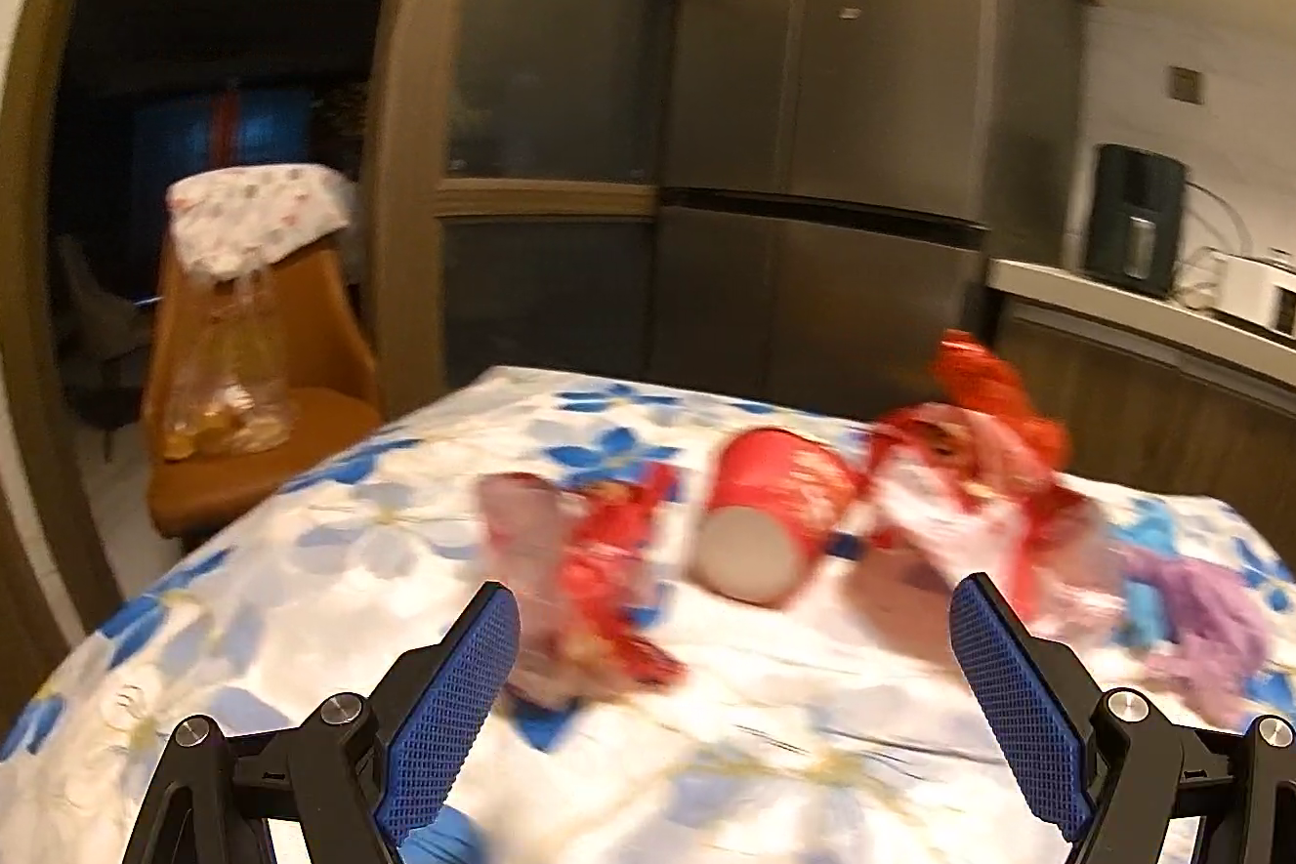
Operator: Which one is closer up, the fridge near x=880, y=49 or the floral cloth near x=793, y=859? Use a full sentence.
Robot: Between the fridge near x=880, y=49 and the floral cloth near x=793, y=859, the lens is nearest to the floral cloth.
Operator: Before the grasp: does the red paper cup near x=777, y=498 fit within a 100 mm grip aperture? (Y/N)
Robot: Y
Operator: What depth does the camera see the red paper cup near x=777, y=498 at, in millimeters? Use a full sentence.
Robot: Along the camera's viewing axis, the red paper cup near x=777, y=498 is 264 mm out.
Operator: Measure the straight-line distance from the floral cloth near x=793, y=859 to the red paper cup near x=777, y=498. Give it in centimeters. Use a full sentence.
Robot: The distance from the floral cloth near x=793, y=859 to the red paper cup near x=777, y=498 is 15.5 cm.
